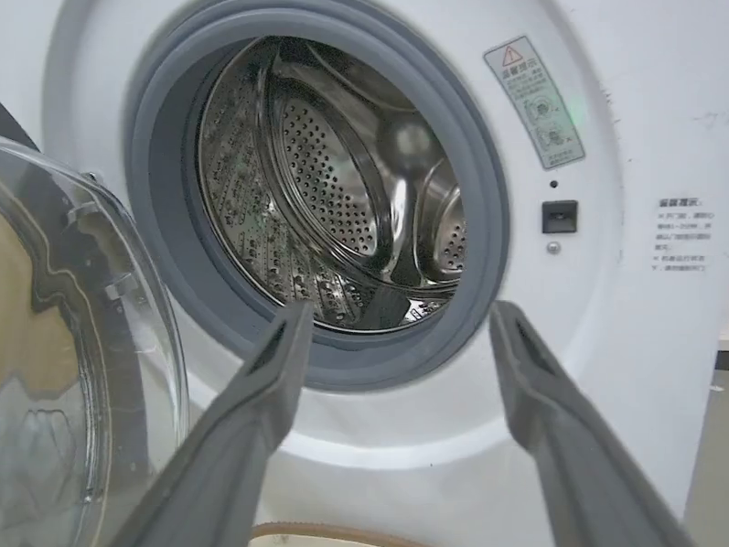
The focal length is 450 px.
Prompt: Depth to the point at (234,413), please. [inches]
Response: Roughly 3.3 inches from the viewpoint.

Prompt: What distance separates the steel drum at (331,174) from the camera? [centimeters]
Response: Estimated at 77.7 centimeters.

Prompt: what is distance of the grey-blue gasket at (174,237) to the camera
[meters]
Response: The grey-blue gasket at (174,237) sits about 0.454 meters away.

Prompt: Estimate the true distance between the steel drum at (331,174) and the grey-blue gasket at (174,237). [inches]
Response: 14.7 inches

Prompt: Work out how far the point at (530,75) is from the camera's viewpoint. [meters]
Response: Roughly 0.268 meters.

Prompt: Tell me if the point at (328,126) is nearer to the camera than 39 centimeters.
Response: no

